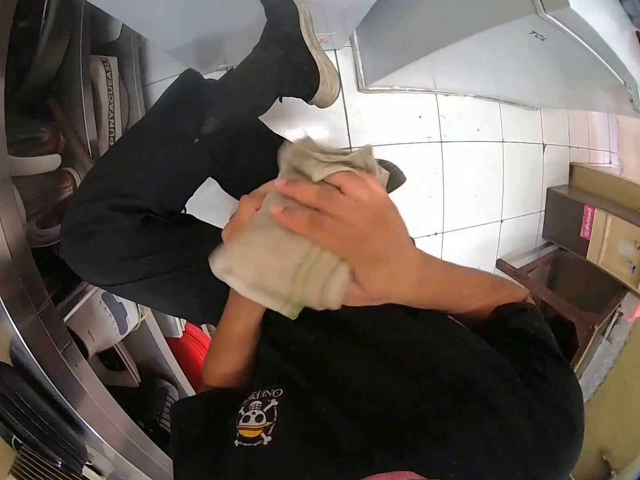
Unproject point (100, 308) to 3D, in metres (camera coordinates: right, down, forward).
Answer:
(-0.448, 0.144, 0.415)

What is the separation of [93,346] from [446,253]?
50.69 inches

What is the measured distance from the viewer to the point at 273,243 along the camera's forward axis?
205 mm

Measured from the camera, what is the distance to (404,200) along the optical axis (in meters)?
1.071

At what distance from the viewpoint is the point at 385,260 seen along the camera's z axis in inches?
9.06

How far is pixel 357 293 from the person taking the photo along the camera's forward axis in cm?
22.0

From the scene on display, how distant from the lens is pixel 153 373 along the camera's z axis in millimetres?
577

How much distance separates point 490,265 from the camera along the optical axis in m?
1.238

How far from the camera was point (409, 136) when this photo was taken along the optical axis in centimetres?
96.3

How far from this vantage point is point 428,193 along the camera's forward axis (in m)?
1.069

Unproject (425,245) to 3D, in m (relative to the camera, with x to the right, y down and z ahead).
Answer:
(0.461, 0.022, 1.127)

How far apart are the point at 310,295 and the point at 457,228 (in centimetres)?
113.1

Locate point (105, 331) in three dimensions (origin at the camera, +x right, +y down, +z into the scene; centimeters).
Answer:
(-44.7, 19.8, 42.0)

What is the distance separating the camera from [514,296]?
0.952ft
